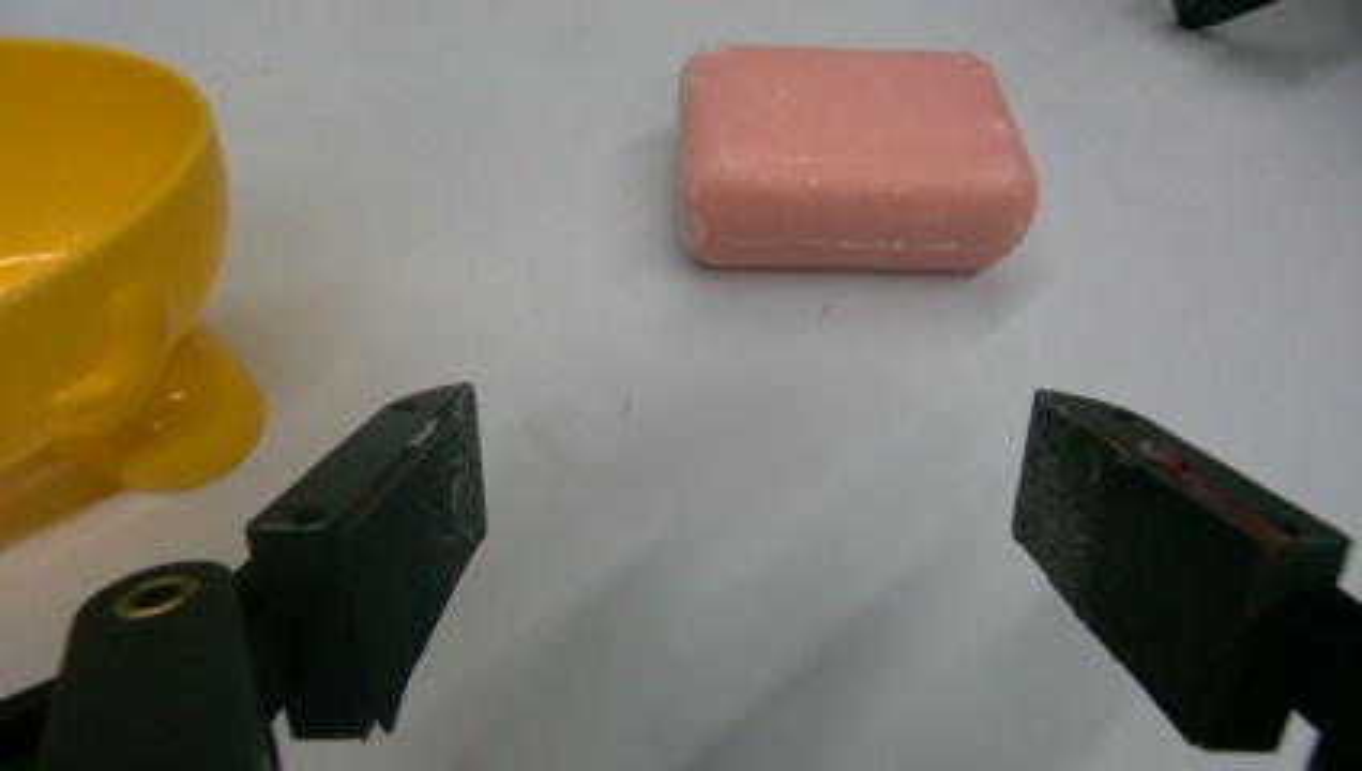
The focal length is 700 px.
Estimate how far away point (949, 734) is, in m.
0.113
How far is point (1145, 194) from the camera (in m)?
0.185
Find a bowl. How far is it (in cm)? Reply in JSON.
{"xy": [88, 265], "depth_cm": 8.9}
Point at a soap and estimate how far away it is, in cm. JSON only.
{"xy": [852, 155], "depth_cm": 14.5}
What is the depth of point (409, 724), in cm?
11.1
